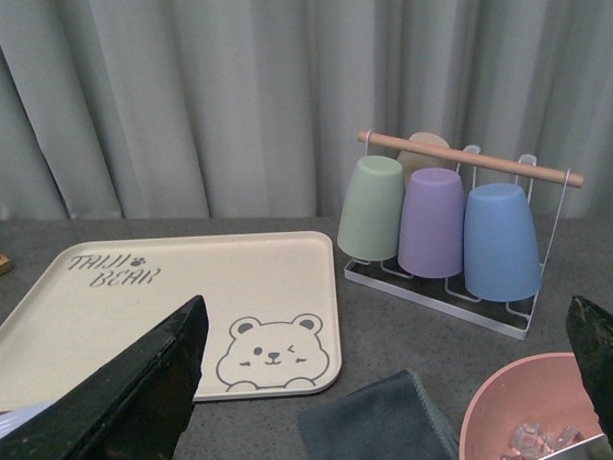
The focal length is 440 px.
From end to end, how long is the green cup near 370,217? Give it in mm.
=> around 121 mm
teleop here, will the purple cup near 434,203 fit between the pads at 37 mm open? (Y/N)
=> N
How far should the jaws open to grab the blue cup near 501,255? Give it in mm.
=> around 67 mm
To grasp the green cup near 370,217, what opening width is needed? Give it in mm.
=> around 66 mm
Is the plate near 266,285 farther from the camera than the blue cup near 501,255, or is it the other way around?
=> the plate
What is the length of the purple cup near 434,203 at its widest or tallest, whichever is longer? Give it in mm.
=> around 117 mm
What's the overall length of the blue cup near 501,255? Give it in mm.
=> around 116 mm
